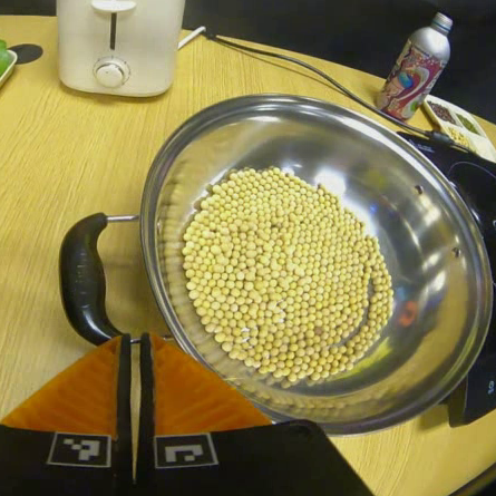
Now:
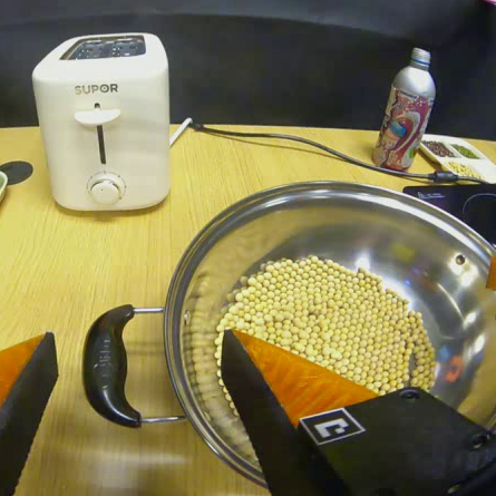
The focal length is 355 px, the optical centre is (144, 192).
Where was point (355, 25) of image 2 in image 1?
out of view
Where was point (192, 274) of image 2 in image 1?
[174, 158]
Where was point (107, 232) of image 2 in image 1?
[105, 114]
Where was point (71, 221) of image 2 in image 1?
[73, 100]
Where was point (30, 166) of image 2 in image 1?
[41, 49]
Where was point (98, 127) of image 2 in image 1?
[112, 15]
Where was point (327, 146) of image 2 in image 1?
[332, 78]
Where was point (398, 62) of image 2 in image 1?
[420, 22]
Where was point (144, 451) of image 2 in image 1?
hidden
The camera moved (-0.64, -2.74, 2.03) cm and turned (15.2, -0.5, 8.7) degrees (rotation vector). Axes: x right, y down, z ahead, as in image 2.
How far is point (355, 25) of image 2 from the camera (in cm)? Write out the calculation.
In image 1: out of view, so can't triangulate
Depth ≈ 49.5 cm
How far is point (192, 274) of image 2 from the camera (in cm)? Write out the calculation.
In image 1: (174, 158)
Lens distortion: too large to triangulate
Depth ≈ 18.6 cm
